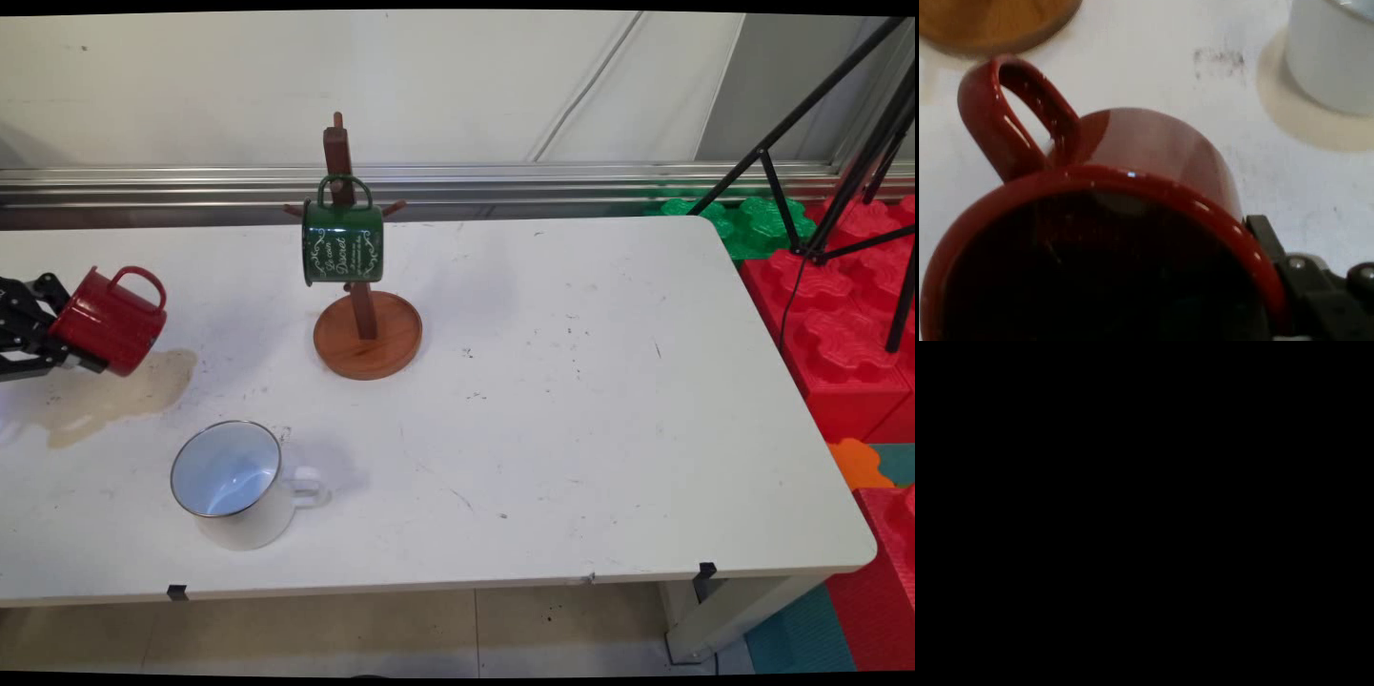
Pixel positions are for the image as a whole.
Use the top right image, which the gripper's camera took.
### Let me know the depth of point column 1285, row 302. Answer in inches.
5.1 in

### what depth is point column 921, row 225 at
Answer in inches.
13.9 in

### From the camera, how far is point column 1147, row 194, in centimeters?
12.2 cm

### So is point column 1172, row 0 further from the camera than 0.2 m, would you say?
yes

